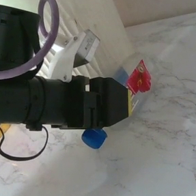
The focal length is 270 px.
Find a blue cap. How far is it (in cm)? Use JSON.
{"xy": [93, 138], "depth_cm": 34.6}
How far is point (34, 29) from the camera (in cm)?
27.0
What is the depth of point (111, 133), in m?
0.41
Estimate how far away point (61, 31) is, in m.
0.38
